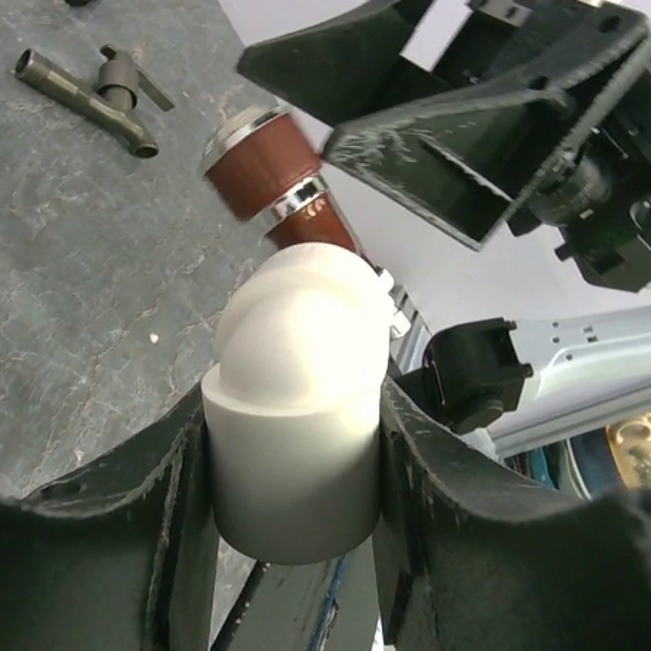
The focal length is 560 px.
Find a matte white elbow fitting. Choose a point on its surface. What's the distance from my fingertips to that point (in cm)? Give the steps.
Where the fingertips would meet: pixel (298, 379), depth ≈ 14.9 cm
Matte white elbow fitting: pixel (291, 392), depth ≈ 9.7 cm
Ahead = object depth − fingertip depth = 9.7 − 14.9 = -5.2 cm
Right of the fingertips ≈ -0.1 cm
Down from the fingertips ≈ -0.4 cm
Distance = √(ahead² + right² + down²) = √((-5.2)² + (-0.1)² + (-0.4)²) = 5.2 cm
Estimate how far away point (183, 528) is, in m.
0.082
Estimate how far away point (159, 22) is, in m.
0.558
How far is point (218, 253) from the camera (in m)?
0.462
